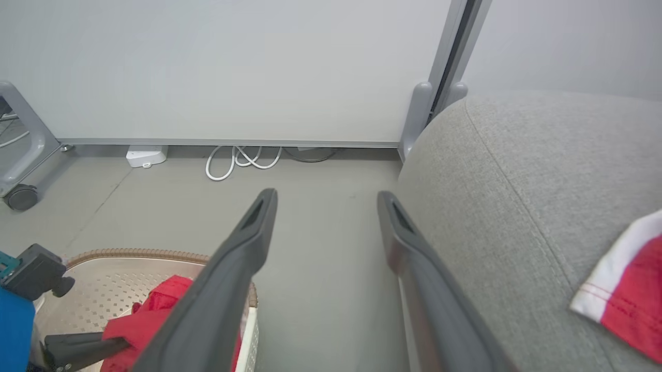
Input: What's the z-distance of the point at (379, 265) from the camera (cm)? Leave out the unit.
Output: 50.6
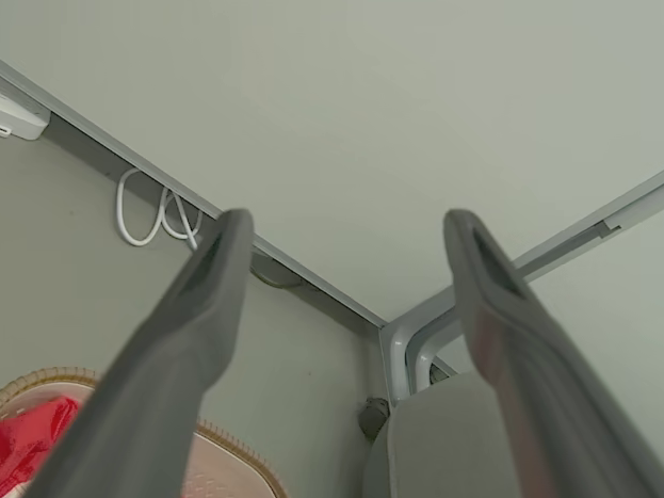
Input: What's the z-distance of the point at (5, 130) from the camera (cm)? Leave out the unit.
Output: 68.6
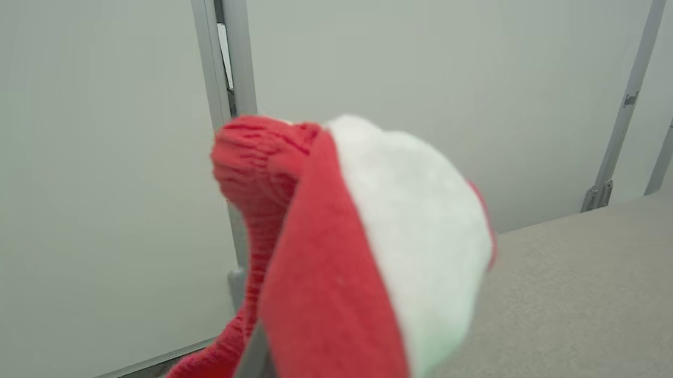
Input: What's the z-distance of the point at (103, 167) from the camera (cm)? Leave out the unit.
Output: 54.4
